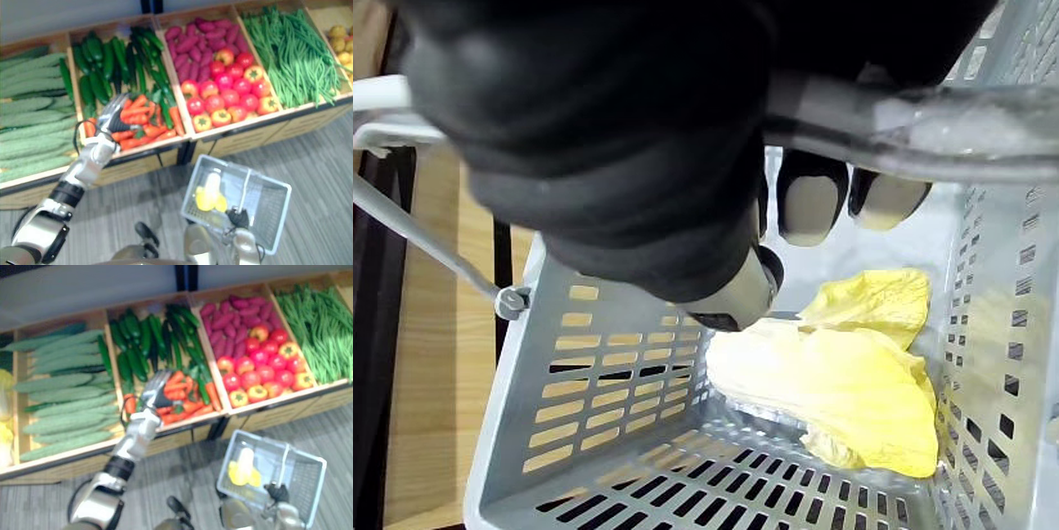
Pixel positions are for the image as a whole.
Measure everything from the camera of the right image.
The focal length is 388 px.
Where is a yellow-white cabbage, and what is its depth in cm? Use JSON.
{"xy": [851, 385], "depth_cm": 29.6}
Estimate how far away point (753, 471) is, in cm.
29.1
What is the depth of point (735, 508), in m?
0.25
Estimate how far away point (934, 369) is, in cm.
29.9
